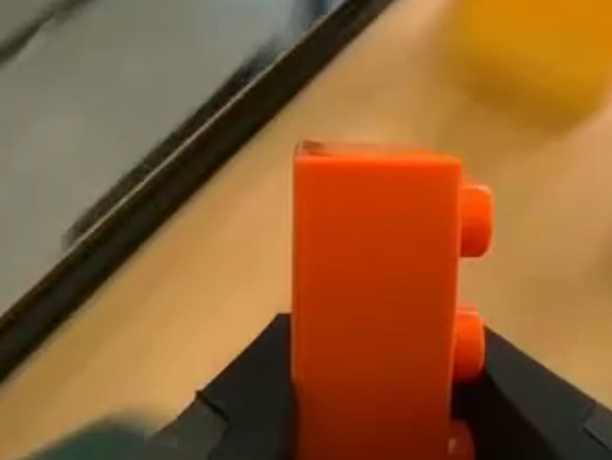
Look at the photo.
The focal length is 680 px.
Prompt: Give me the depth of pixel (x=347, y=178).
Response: 7.8 cm

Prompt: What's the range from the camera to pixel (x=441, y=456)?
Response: 8.2 cm

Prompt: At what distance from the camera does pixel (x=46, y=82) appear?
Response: 171.2 cm

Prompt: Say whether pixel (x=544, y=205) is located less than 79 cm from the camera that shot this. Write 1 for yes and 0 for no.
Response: 1

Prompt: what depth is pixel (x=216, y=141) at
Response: 47.5 cm

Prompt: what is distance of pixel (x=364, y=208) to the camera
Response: 7.8 cm

